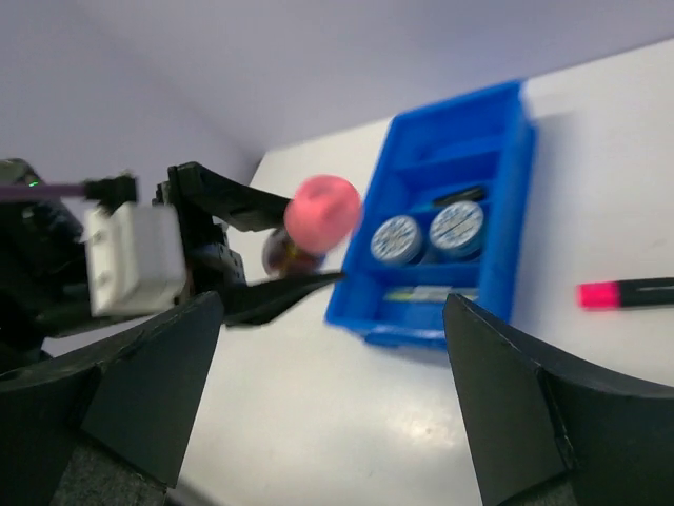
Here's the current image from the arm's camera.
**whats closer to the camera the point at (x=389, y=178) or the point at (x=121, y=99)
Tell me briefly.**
The point at (x=389, y=178) sits closer.

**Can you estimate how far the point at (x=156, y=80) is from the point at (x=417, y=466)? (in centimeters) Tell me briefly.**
Close to 90.8 centimeters.

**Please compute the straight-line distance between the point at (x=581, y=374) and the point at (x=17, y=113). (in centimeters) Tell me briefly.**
I get 93.1 centimeters.

